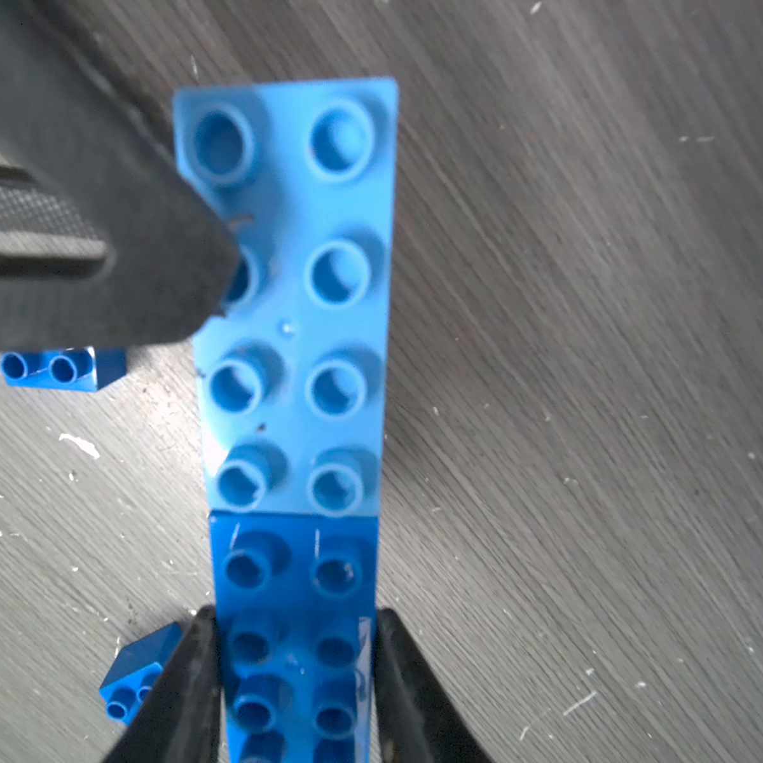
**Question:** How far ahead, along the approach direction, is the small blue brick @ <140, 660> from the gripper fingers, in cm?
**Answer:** 4.2 centimetres

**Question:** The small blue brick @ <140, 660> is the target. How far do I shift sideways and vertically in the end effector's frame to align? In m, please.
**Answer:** left: 0.071 metres, then down: 0.079 metres

